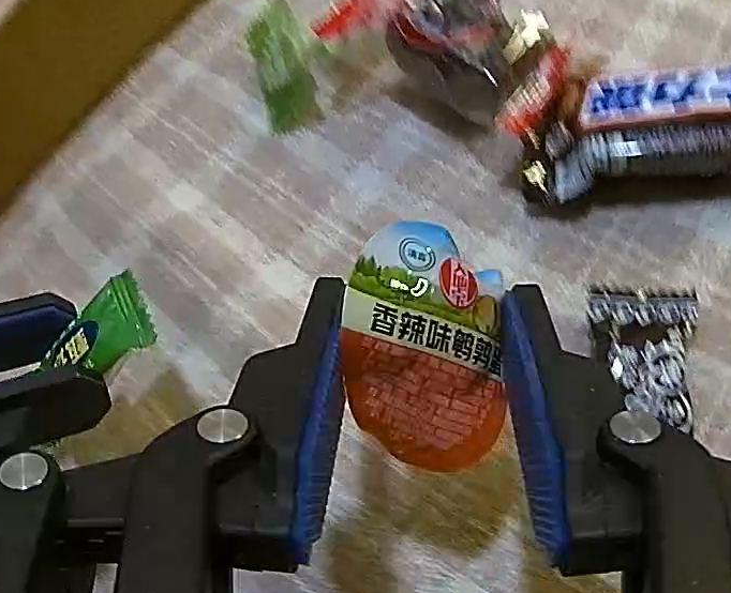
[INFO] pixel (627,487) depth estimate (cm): 7.7
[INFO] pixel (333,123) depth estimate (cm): 21.2
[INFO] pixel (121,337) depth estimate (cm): 14.6
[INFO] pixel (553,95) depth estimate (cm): 17.3
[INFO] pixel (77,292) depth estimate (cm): 21.1
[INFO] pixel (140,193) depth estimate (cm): 22.1
